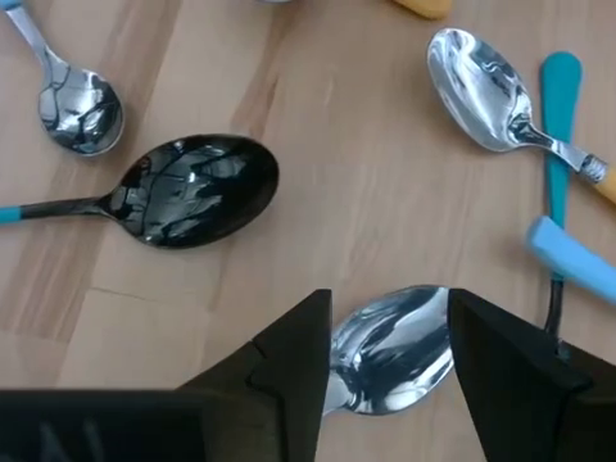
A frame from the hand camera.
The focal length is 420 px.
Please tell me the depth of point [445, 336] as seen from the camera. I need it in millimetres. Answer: 145
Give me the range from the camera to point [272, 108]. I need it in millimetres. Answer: 178
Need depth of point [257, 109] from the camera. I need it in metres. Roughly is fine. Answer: 0.18
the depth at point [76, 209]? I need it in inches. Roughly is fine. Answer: 6
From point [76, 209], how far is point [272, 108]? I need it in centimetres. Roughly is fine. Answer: 8
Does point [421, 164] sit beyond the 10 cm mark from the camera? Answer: Yes
